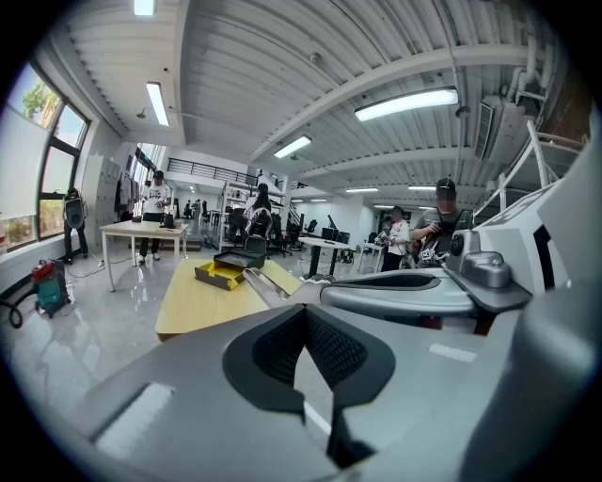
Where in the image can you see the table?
(209,305)

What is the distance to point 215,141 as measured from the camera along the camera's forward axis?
785.9cm

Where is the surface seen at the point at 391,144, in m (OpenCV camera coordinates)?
(5.289, -5.965, 6.935)

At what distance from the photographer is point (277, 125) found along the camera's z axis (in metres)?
6.69

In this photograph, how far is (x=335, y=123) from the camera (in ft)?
20.56

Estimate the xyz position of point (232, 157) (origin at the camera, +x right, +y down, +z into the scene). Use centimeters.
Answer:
(-575.8, -663.3, 955.9)

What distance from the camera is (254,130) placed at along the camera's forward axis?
701.7 centimetres

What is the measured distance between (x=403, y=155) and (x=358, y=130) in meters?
3.59

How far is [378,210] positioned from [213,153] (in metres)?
18.36

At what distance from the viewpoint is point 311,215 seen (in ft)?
52.79

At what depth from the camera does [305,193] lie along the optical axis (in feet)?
50.24

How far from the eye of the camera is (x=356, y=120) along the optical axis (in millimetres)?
5755

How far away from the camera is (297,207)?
52.593 feet
